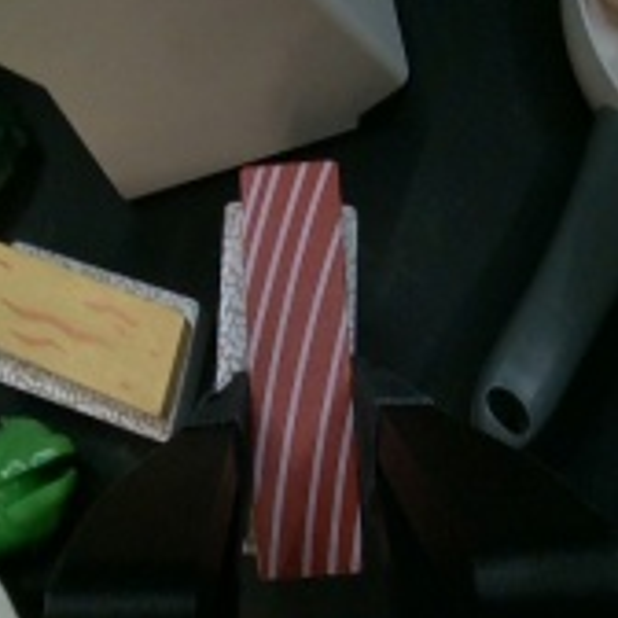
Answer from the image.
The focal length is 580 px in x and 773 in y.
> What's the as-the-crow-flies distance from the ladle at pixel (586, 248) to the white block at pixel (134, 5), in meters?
0.136m
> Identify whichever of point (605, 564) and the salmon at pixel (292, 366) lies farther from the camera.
the salmon at pixel (292, 366)
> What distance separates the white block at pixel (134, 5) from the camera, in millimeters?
136mm
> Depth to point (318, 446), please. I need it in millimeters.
129mm
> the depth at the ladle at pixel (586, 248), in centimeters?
17.6cm
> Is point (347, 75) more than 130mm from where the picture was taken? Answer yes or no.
yes
